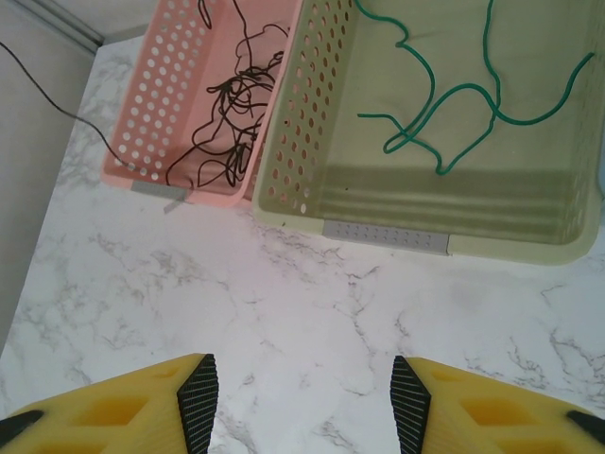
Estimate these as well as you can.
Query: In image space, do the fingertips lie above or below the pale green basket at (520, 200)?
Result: Below.
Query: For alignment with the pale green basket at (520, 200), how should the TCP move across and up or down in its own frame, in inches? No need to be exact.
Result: Right 6 in, down 1 in.
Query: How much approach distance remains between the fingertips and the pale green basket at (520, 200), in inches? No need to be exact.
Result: ~7 in.
